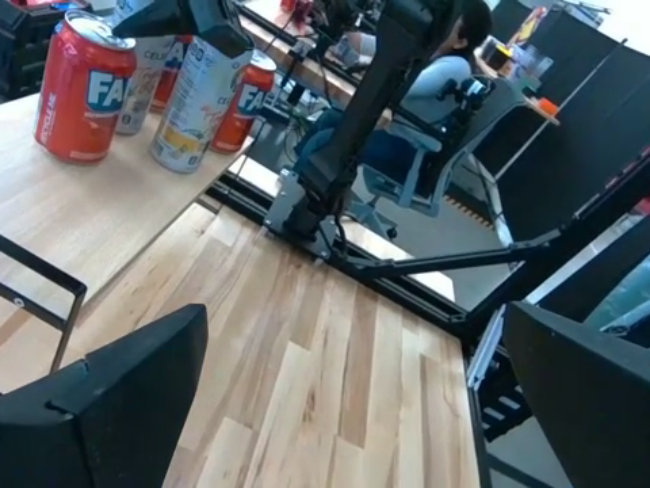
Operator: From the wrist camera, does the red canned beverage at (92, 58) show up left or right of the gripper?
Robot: left
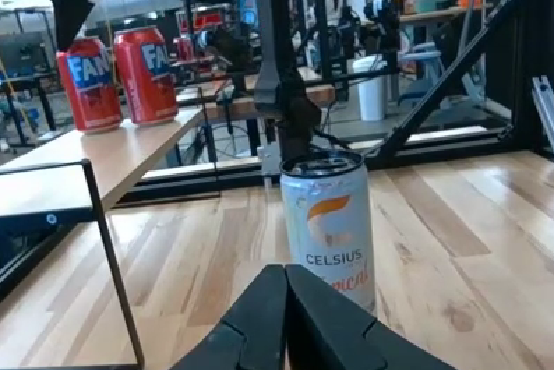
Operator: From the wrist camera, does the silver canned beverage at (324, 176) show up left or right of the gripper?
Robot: right
